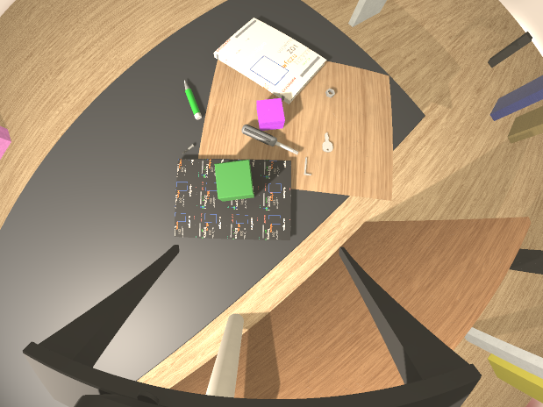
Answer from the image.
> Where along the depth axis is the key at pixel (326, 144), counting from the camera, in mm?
About 464 millimeters.
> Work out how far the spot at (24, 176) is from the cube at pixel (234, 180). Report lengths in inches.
About 80.8 inches.
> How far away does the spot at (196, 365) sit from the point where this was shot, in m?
About 1.283 meters.
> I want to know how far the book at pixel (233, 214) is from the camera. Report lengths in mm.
About 438 millimeters.
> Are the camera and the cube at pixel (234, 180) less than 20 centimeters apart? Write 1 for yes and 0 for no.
0
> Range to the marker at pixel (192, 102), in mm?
About 447 millimeters.
